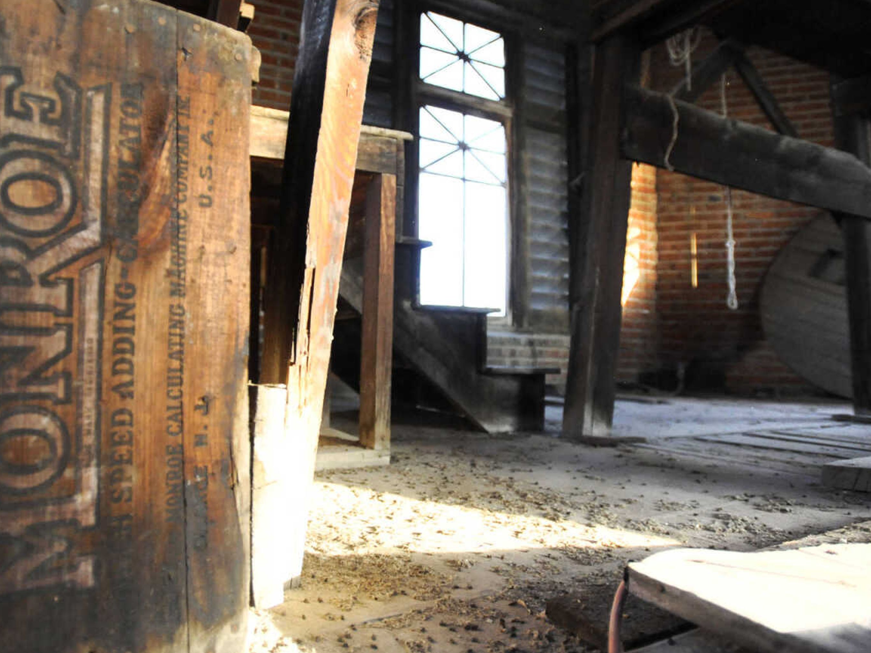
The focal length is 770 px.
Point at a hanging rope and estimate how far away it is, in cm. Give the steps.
Position in the image: (728, 222)
Edge pixels: (723, 74), (733, 309)
Size in pixels = √((733 − 723)² + (309 − 74)²) = 235 px
Actual size ≈ 121.1 cm
Depth = focal length × actual size / size in pixels = 770 × 121.1 / 235 = 396.8 cm
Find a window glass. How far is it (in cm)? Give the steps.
Position in the image: (462, 209)
Edge pixels: (456, 113), (469, 305)
Size in pixels = √((469 − 456)² + (305 − 113)²) = 192 px
Actual size ≈ 113.7 cm
Depth = focal length × actual size / size in pixels = 770 × 113.7 / 192 = 456.0 cm
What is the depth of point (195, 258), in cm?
134.7
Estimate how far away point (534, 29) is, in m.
4.750
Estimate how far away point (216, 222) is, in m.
1.363
